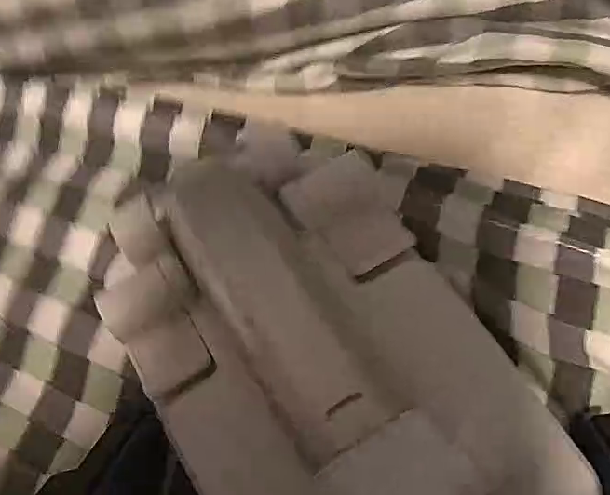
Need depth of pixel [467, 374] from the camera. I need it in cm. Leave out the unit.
9.9
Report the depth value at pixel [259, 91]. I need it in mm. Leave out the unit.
164
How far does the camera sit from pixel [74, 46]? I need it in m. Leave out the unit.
0.158
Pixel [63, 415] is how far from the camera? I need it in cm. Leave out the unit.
11.7
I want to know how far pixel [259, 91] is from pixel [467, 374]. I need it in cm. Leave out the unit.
10.3
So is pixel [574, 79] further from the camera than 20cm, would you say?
no
